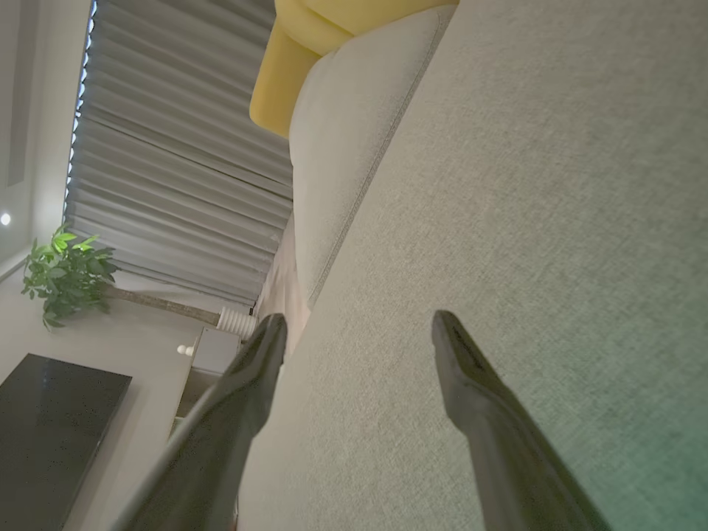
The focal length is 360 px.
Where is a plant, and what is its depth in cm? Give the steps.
Location: (63, 277)
Endpoints: (53, 232), (80, 311)
Size in the image = √((80 - 53)² + (311 - 232)²) = 83 px
Real size ≈ 71.3 cm
Distance = focal length · real size / size in the image = 360 · 71.3 / 83 = 309.3 cm
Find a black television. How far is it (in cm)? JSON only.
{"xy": [22, 435], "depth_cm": 211.6}
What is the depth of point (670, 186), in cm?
11.4
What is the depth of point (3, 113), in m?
2.70
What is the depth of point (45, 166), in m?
3.29
